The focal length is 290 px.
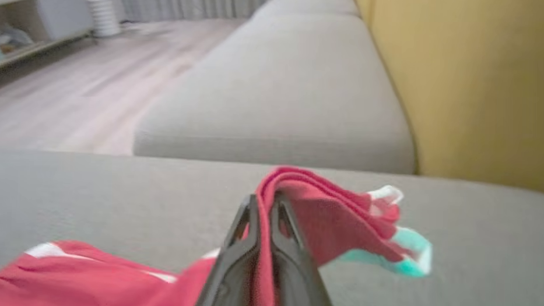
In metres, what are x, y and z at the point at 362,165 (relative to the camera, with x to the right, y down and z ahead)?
(0.162, 0.023, 0.520)

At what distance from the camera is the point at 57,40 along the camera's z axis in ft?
7.58

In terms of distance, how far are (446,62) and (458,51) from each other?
0.121 feet

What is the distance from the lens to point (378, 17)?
1195mm

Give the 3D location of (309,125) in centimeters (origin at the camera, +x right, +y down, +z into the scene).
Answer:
(6.9, -4.9, 53.9)

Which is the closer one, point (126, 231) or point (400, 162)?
point (126, 231)

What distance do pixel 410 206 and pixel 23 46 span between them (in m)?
2.90

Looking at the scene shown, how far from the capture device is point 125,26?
3.45 metres

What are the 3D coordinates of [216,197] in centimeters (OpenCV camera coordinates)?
(-6.7, 5.4, 34.3)

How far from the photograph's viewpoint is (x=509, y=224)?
303 mm

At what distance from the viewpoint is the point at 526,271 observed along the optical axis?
251mm

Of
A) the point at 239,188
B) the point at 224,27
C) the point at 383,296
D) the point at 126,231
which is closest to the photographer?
the point at 383,296

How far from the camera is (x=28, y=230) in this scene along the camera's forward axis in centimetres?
30.3

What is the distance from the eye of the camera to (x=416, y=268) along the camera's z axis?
0.26 meters

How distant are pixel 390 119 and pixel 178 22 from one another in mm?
3469

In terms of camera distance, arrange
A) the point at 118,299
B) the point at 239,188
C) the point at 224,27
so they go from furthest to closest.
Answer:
the point at 224,27
the point at 239,188
the point at 118,299

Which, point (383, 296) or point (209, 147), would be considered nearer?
point (383, 296)

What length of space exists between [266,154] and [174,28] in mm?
3115

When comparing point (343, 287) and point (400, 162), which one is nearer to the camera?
point (343, 287)

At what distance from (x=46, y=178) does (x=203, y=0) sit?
3543mm

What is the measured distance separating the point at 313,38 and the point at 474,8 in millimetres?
640

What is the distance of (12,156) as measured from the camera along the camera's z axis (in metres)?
0.45

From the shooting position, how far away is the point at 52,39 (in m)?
2.28
